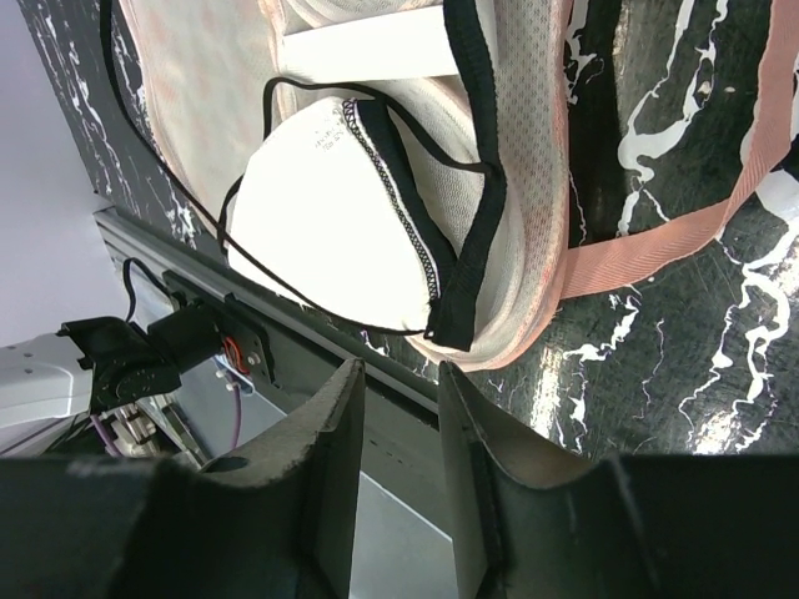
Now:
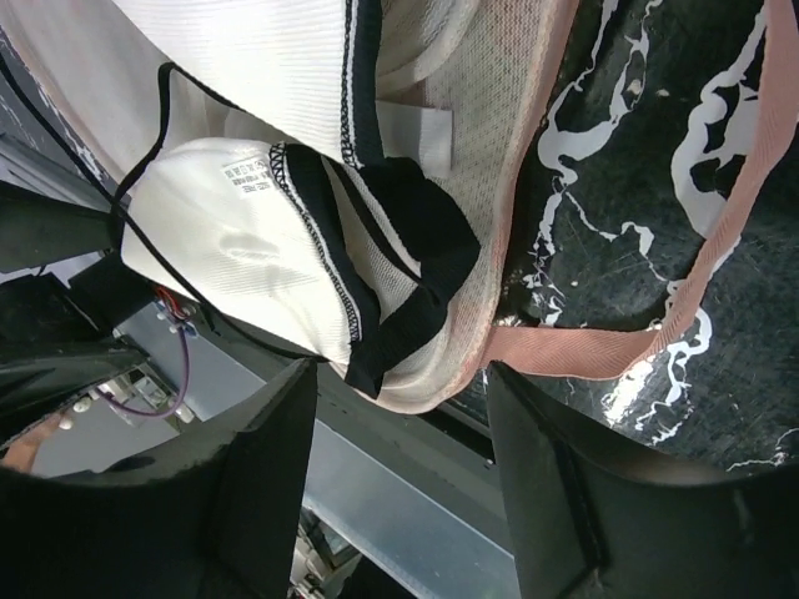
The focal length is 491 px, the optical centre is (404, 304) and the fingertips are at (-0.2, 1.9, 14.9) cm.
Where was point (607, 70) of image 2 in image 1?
[680, 77]
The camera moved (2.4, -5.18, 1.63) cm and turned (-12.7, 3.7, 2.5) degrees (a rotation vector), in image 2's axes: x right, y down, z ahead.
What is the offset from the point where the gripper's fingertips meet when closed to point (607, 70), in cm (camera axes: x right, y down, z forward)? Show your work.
In image 1: (680, 77)
Lens distortion: small
Corrected for the turn = (680, 77) rotated by (12.7, -3.7, -2.5) degrees = (662, -74)
Disparity in y = -74 - 70 = -144 px
Pixels from centre = -74 - 304 = -378 px
Depth = (focal length × move down - pixels from centre × move ahead) / disparity = (491 × (-5.18) - (-378) × 1.63) / (-144) = (-2543.38 - (-616.14)) / (-144) = -1927.24 / (-144) = 13.4 cm
Right of the camera = (x - centre x) × depth / focal length = (607 - 404) × 13.4 / 491 = 5.5 cm
Down from the camera = (y - centre y) × depth / focal length = (70 - 304) × 13.4 / 491 = -6.4 cm
Offset = (right, down, depth) - fingertips = (5.5, -6.4, 13.4) - (-0.2, 1.9, 14.9) = (5.7, -8.3, -1.5) cm
Between the fingers? no
